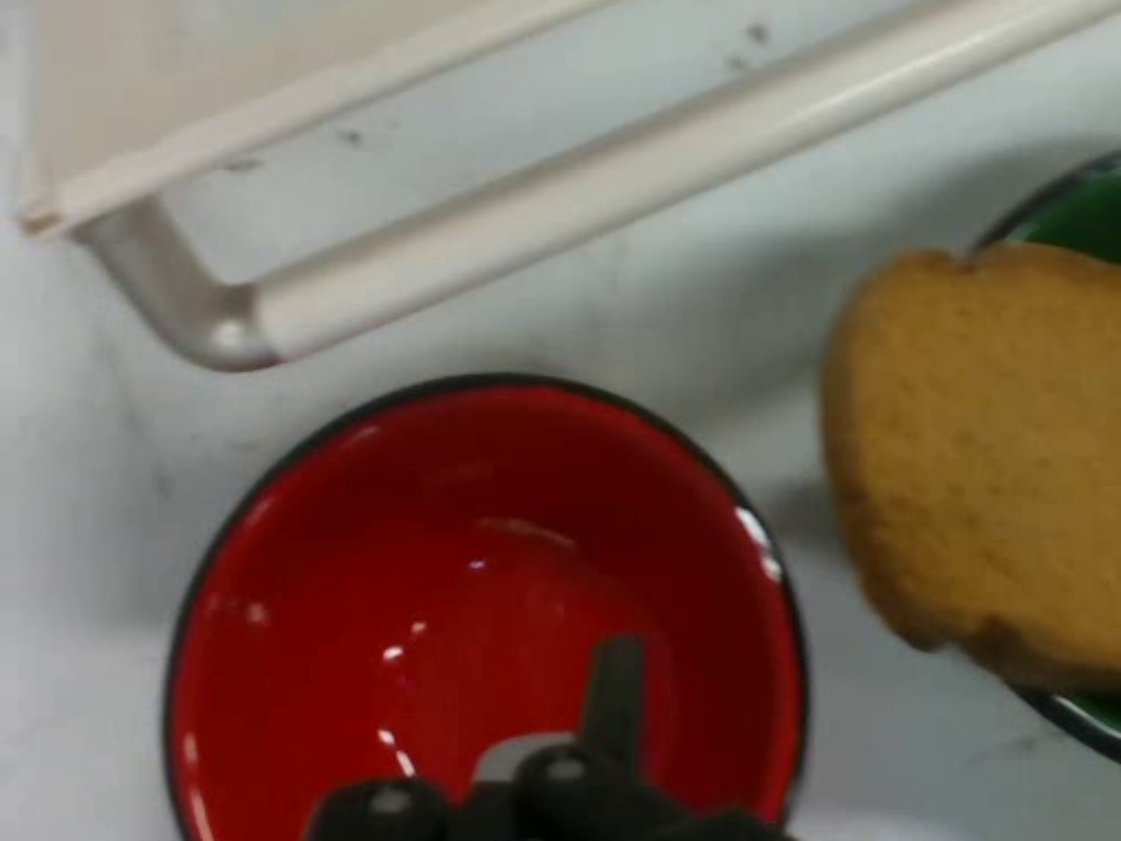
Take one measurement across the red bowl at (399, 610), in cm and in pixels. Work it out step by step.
Actual size ≈ 15.0 cm
Edge pixels: (166, 711), (775, 559)
Size in the image = √((775 - 166)² + (711 - 559)²) = 628 px
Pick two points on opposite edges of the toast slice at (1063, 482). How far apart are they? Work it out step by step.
Actual size ≈ 10.4 cm
Edge pixels: (1012, 244), (1107, 688)
Size in the image = √((1107 - 1012)² + (688 - 244)²) = 454 px
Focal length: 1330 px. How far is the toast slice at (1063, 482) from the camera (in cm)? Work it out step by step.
Distance = focal length · actual size / size in the image = 1330 · 10.4 / 454 = 30.5 cm
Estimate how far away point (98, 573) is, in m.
0.40
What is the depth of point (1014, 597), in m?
0.29
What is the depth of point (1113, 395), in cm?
31.8
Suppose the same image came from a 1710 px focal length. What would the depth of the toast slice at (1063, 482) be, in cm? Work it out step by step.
Distance = focal length · actual size / size in the image = 1710 · 10.4 / 454 = 39.2 cm
